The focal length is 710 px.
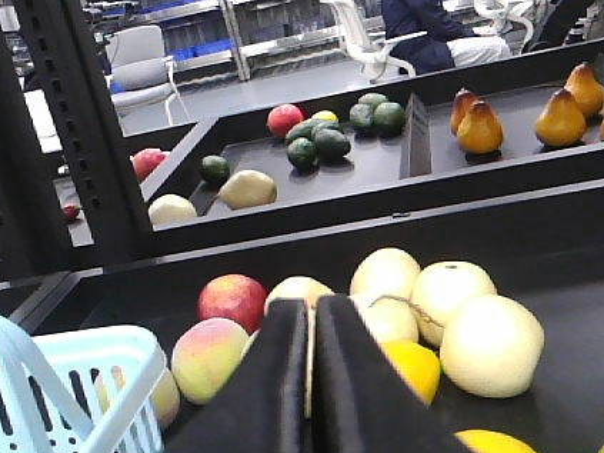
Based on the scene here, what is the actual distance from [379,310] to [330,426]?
0.549m

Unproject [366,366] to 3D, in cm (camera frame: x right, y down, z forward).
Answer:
(0.8, 1.8, 9.4)

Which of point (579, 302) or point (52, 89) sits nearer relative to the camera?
point (579, 302)

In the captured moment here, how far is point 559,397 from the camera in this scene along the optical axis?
1.877 feet

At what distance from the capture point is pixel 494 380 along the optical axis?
1.843 ft

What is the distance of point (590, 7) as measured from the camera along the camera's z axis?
2389mm

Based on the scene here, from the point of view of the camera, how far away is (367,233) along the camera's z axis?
0.814 meters

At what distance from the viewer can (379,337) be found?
617mm

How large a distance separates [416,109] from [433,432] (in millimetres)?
1399

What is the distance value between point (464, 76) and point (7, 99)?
3.225ft

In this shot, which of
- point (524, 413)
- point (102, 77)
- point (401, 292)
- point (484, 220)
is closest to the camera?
point (524, 413)

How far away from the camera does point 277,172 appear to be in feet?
4.363

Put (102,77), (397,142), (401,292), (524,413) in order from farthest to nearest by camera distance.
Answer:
(397,142), (102,77), (401,292), (524,413)

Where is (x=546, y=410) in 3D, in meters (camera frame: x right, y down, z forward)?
(0.189, 0.142, 0.561)

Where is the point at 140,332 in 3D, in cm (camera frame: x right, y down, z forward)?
(-11.1, 7.2, 49.5)

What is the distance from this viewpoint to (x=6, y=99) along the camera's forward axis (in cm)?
88.5

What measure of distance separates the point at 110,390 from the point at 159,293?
35.8cm

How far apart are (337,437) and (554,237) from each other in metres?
0.762

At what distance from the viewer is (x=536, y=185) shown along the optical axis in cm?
88.6

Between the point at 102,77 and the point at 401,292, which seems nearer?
the point at 401,292

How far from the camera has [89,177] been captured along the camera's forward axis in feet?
2.812

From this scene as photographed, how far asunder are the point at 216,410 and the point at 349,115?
5.008 ft
